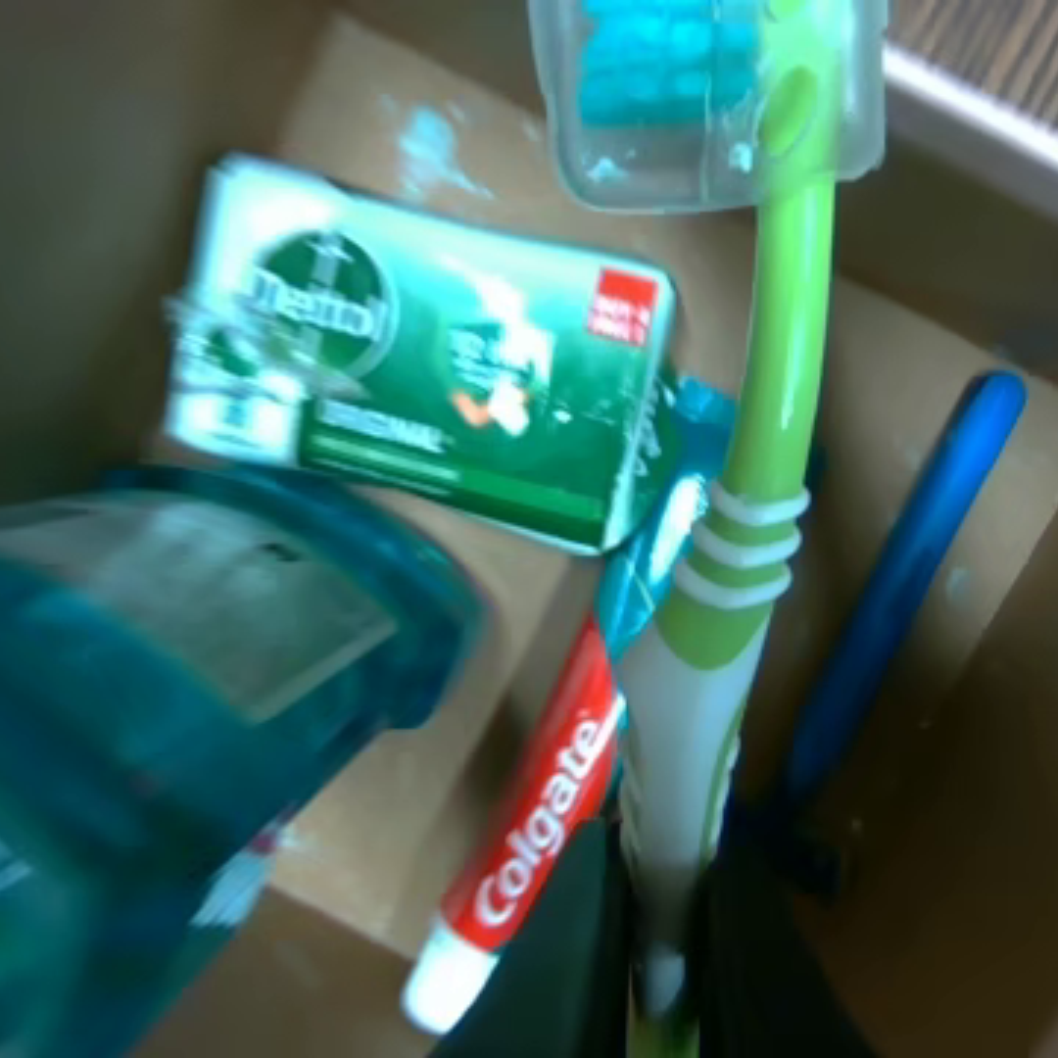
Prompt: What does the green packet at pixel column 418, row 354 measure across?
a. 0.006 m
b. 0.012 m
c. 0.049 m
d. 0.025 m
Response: c

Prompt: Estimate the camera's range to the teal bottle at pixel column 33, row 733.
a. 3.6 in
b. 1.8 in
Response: a

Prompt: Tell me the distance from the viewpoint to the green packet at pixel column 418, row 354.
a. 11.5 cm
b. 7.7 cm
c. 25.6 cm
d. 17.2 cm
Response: d

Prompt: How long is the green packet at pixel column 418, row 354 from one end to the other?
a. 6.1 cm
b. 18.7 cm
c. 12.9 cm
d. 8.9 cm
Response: d

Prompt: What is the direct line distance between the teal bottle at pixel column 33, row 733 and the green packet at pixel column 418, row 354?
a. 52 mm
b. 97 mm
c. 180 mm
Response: b

